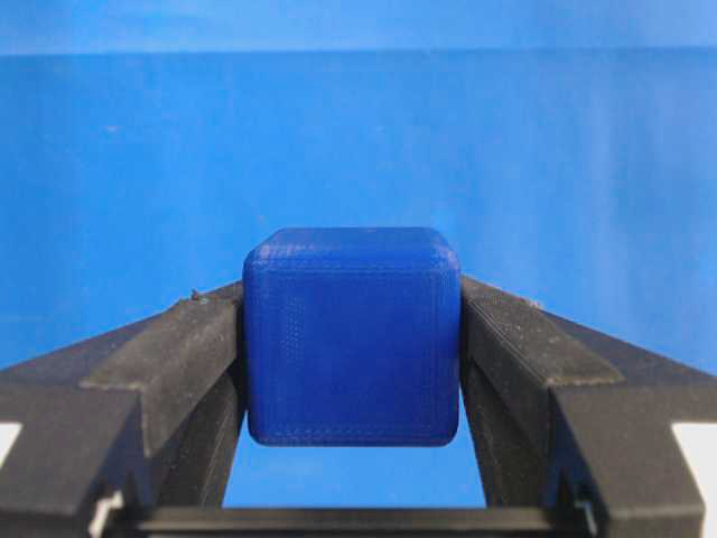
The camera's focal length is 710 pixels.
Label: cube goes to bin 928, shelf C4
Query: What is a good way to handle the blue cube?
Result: Grip two opposite sides evenly
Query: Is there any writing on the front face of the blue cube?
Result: No, it's plain
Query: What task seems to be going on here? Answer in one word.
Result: Grasping
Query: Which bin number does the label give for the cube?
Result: Bin 928
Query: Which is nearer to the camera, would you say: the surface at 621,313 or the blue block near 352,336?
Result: the blue block near 352,336
